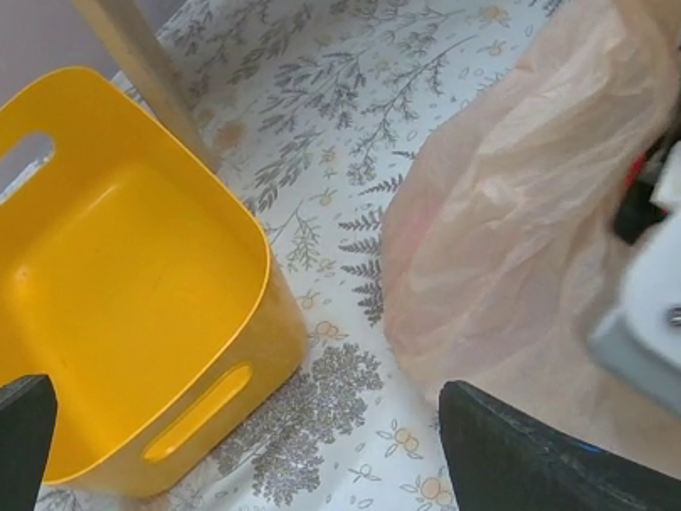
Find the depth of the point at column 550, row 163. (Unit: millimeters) 276
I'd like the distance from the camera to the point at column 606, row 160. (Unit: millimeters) 266
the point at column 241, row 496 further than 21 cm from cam Yes
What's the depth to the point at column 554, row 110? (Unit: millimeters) 270
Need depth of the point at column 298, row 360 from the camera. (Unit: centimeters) 44.6
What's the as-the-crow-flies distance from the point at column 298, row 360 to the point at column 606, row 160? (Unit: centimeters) 24.4
